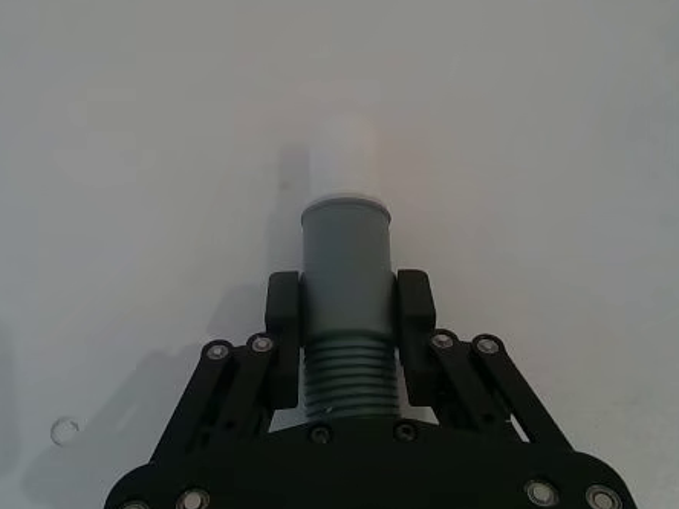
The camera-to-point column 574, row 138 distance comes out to 0.190 metres.
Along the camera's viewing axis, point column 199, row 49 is 0.207 metres out.
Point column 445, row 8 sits 0.203 metres from the camera.
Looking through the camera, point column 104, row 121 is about 0.196 metres away.
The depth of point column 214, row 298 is 0.177 metres.
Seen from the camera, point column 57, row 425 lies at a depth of 0.161 metres.
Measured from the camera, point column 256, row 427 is 0.133 metres away.
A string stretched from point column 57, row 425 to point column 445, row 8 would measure 0.177 metres.
